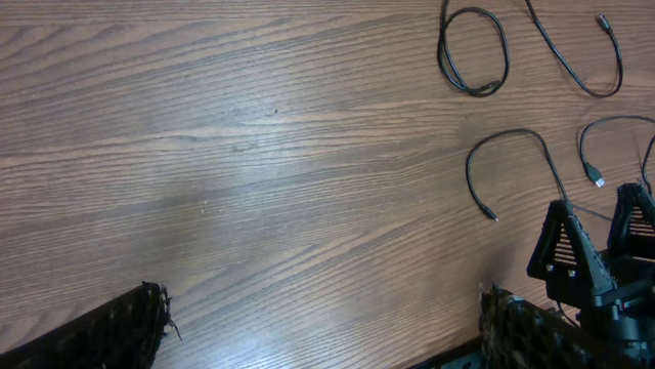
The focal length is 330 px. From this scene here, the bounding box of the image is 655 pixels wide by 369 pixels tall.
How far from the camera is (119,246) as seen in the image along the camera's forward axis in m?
0.35

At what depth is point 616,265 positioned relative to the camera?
1.097 feet

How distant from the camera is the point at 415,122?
0.47 meters

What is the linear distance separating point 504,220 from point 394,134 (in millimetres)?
231

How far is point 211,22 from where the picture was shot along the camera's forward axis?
0.38m

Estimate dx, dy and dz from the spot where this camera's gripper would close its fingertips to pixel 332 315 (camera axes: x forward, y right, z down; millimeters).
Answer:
(337, 5, 135)

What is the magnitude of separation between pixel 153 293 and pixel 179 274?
0.32 meters

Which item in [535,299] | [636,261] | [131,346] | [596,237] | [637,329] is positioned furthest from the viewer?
[596,237]

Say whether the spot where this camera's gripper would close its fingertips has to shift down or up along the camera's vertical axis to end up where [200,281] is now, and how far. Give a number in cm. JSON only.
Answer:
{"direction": "down", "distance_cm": 7.7}

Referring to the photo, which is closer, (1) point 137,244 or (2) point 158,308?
(2) point 158,308

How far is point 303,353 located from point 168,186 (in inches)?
10.36

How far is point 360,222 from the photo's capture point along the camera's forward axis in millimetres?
443

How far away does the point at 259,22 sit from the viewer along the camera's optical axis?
398mm

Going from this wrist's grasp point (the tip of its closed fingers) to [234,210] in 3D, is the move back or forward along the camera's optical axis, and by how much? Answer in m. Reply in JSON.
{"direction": "forward", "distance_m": 0.297}

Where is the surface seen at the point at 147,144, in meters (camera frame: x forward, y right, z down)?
(0.362, -0.199, -0.045)

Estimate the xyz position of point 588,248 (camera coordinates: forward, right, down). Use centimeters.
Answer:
(28.6, 22.6, 5.5)

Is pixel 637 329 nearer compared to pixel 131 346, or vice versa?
pixel 131 346

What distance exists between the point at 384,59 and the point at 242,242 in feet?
0.99

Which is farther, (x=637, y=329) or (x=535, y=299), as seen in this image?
(x=535, y=299)

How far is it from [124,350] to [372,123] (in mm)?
401

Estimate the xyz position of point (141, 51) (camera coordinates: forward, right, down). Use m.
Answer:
(0.359, -0.204, -0.146)

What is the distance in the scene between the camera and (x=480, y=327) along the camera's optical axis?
501 mm

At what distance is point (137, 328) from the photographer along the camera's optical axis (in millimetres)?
83

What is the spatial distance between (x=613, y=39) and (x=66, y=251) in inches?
34.80

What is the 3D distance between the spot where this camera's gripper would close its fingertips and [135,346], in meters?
0.05

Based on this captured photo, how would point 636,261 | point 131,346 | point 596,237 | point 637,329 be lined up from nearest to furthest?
point 131,346, point 637,329, point 636,261, point 596,237

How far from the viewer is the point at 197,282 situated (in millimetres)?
380
